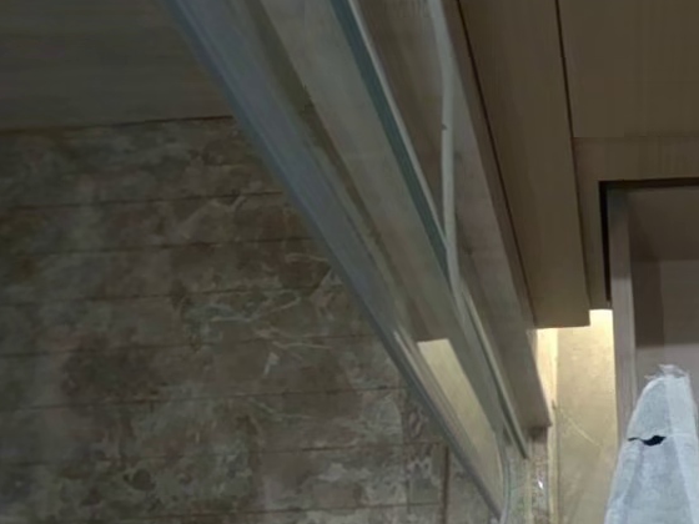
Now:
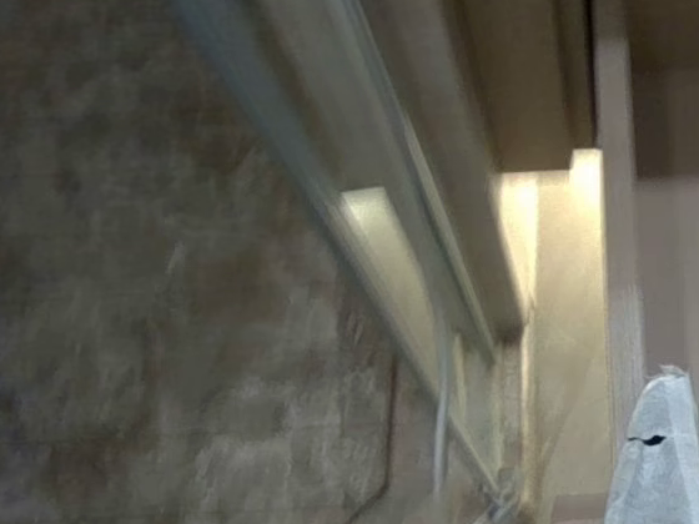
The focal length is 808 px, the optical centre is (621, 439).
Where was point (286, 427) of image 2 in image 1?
[364, 504]
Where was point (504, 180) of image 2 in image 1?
[537, 329]
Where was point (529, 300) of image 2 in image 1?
[552, 402]
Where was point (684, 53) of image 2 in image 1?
[672, 247]
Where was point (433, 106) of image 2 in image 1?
[496, 306]
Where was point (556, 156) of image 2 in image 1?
[577, 316]
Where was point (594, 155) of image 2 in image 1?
[606, 310]
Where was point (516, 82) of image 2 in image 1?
[550, 276]
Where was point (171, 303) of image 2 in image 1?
[269, 402]
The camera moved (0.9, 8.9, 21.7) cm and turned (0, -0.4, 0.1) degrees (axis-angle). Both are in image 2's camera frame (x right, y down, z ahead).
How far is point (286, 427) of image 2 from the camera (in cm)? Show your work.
Same point in image 1: (364, 504)
Lens distortion: small
Corrected for the turn = (364, 504) rotated by (0, 0.4, -0.1) degrees = (370, 504)
Shift in x = 370 - 286 = 84 px
Pixels from centre = 370 - 621 = -251 px
Depth = (focal length * move right - pixels from centre * move ahead) / shift = (808 * 0.9 - (-251) * 21.7) / 84 = (727.2 - (-5446.7)) / 84 = 6173.9 / 84 = 73.5 cm
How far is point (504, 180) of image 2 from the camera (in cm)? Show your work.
Same point in image 1: (537, 329)
Lens distortion: small
Corrected for the turn = (537, 329) rotated by (0, 0.4, -0.1) degrees = (543, 329)
Shift in y = 329 - 180 = 149 px
Pixels from centre = 329 - 439 = -110 px
Depth = (focal length * move down - pixels from centre * move ahead) / shift = (808 * 8.9 - (-110) * 21.7) / 149 = (7191.2 - (-2387)) / 149 = 9578.2 / 149 = 64.3 cm
